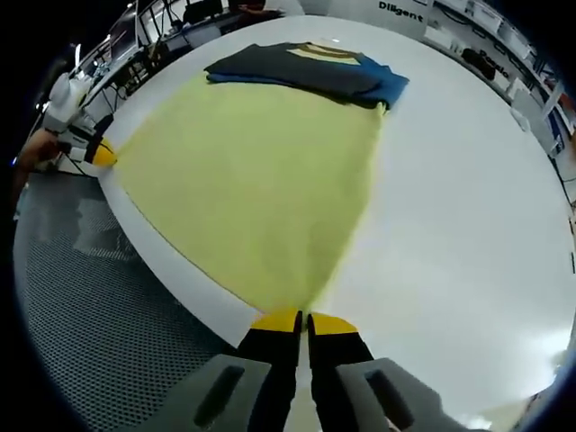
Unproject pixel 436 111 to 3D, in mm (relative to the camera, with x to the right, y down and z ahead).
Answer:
(213, -176, 194)

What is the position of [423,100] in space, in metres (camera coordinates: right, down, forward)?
(0.197, -0.197, 0.201)

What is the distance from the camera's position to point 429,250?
0.422 ft

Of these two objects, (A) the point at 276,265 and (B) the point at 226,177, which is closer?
(A) the point at 276,265

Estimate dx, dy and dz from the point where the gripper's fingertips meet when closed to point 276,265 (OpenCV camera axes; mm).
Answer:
(-26, -27, 0)

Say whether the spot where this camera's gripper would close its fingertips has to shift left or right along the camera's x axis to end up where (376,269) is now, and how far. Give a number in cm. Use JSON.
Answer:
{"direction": "right", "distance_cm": 4.5}

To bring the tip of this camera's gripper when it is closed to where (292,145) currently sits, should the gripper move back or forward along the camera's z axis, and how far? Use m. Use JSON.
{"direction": "forward", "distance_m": 0.032}

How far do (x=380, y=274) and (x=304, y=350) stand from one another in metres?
0.076

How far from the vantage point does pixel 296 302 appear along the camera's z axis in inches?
4.68

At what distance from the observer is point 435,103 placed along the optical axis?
20.1 cm

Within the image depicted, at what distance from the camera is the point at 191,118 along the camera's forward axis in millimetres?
188

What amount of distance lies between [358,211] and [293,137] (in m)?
0.090

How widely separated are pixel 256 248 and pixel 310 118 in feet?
0.454

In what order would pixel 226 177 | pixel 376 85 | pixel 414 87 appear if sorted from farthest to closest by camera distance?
1. pixel 414 87
2. pixel 376 85
3. pixel 226 177

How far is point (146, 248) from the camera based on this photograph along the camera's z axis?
0.138m

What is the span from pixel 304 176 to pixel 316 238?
51 millimetres

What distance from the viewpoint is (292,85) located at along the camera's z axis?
0.652ft

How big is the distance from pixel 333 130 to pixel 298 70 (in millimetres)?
119

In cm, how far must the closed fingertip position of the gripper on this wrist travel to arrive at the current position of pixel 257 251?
5.4

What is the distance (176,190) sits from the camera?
0.154 metres

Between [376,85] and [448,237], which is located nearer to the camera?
[448,237]

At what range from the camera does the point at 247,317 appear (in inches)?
4.68

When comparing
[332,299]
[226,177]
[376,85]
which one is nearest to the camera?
[332,299]

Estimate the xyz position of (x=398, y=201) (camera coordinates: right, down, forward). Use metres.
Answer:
(0.084, -0.020, 0.144)

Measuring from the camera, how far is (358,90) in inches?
6.93

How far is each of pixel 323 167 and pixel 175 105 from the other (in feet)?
0.853
